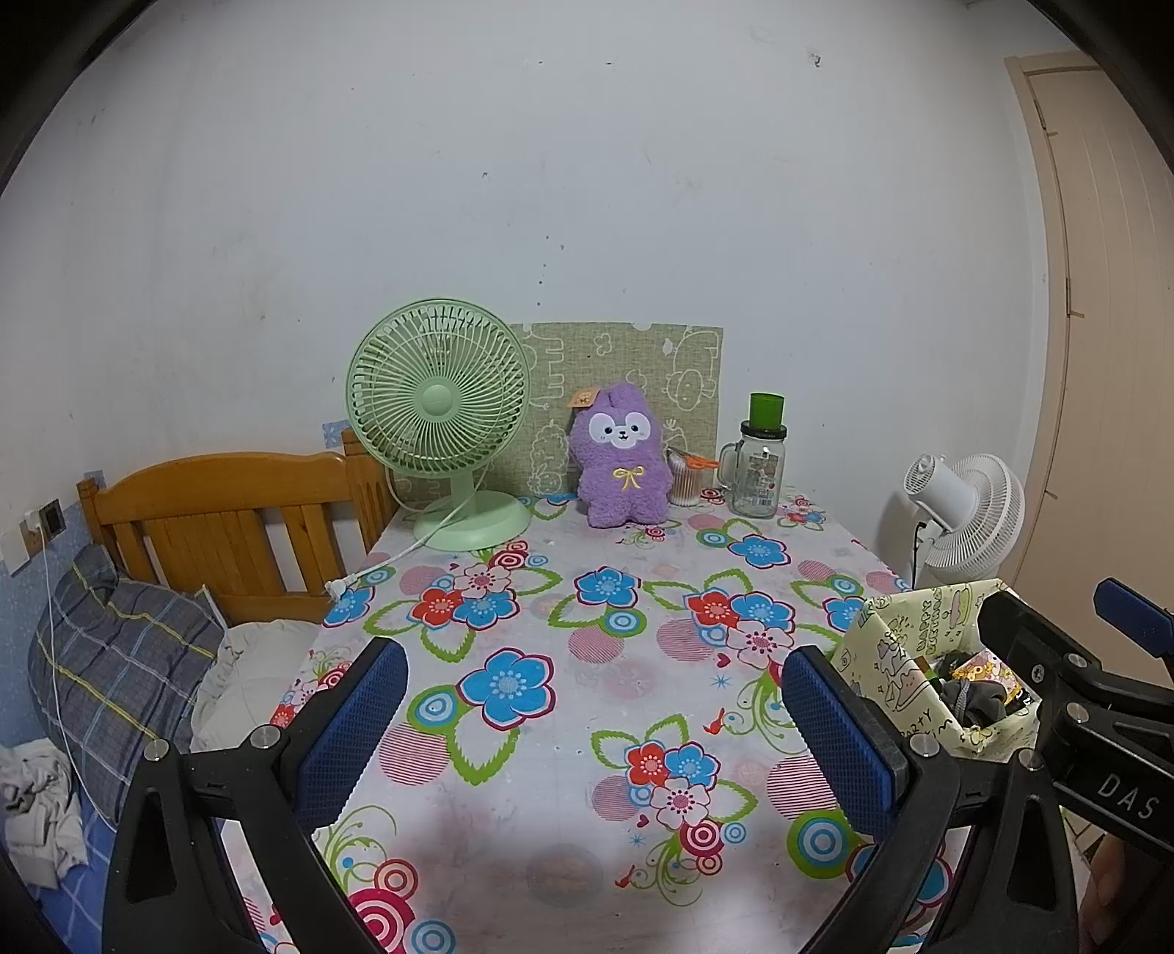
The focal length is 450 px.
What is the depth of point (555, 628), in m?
0.440
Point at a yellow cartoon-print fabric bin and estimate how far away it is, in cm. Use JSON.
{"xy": [943, 630], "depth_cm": 31.2}
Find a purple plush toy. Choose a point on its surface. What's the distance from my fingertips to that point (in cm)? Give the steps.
Where the fingertips would meet: pixel (590, 630), depth: about 13.1 cm
Purple plush toy: pixel (625, 481), depth: about 62.8 cm
Ahead = object depth - fingertip depth = 62.8 - 13.1 = 49.7 cm
Right of the fingertips: about 4.7 cm
Down from the fingertips: about -7.8 cm
Distance = sqrt(ahead^2 + right^2 + down^2) = sqrt(49.7^2 + 4.7^2 + (-7.8)^2) = 50.5 cm
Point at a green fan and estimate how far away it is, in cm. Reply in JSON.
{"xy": [438, 382], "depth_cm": 45.4}
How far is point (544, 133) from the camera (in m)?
0.522
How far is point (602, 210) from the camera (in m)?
0.589
